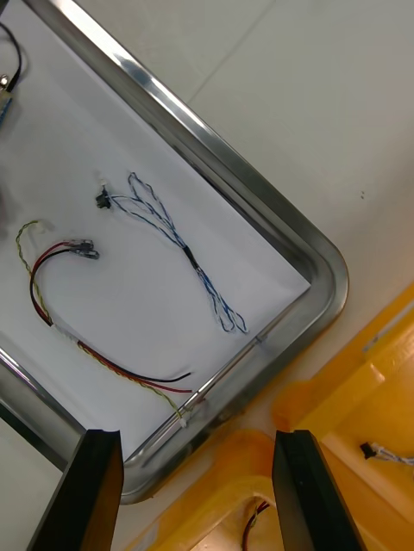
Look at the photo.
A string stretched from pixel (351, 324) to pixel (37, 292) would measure 0.247 meters.
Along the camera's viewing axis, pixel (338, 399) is 0.200 meters out.
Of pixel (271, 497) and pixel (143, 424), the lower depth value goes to pixel (271, 497).
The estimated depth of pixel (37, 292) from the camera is 0.269 meters.
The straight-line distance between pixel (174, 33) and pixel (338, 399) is 0.270 meters.
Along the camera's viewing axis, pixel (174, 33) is 0.241 meters out.
